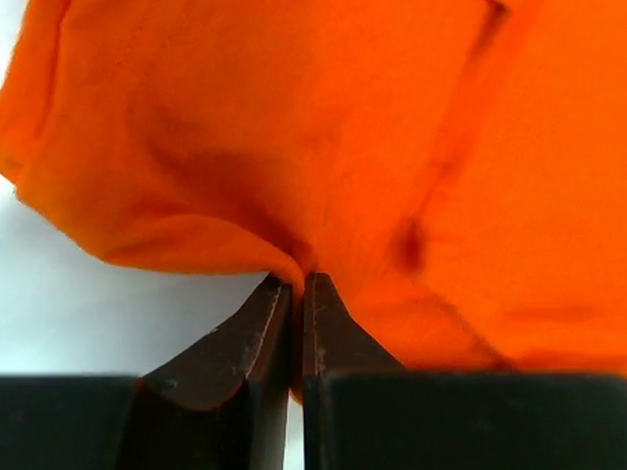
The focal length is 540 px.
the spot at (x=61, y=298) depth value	0.138 m
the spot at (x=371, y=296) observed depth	0.157 m
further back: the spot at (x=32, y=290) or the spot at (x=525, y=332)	The spot at (x=525, y=332)
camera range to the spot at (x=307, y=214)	0.143 m
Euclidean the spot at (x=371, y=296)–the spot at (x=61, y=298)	0.083 m
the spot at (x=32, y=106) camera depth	0.123 m
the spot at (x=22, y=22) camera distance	0.118 m
